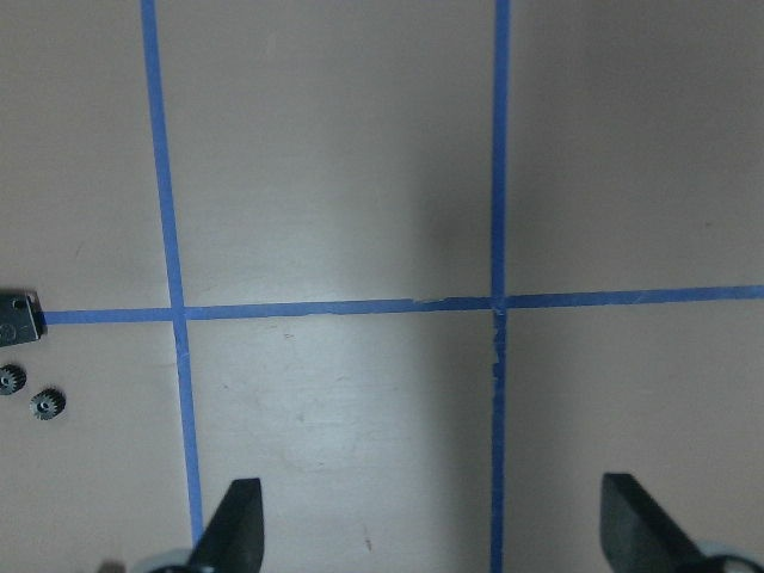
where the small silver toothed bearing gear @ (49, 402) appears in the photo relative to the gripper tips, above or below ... above
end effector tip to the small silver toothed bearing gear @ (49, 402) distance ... 375 millimeters
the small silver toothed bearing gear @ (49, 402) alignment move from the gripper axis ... left by 270 millimeters; down by 59 millimeters
